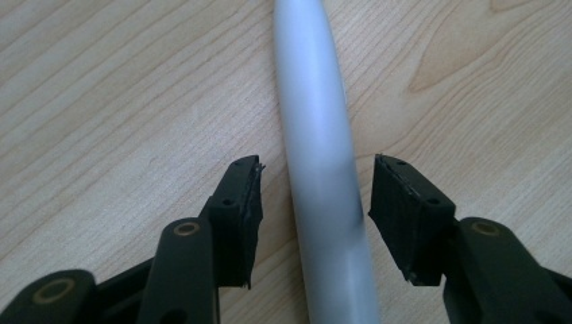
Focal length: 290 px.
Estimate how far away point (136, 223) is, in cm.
11.6
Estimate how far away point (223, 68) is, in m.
0.12
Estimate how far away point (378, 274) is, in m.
0.12
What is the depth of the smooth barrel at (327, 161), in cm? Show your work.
Actual size: about 2.0 cm
Opposite edges: (289, 167), (353, 158)
Size in the image = sqrt((353 - 289)^2 + (167 - 158)^2) = 65 px
Distance from the camera = focal length * actual size / size in the image = 290 * 2.0 / 65 = 8.9 cm
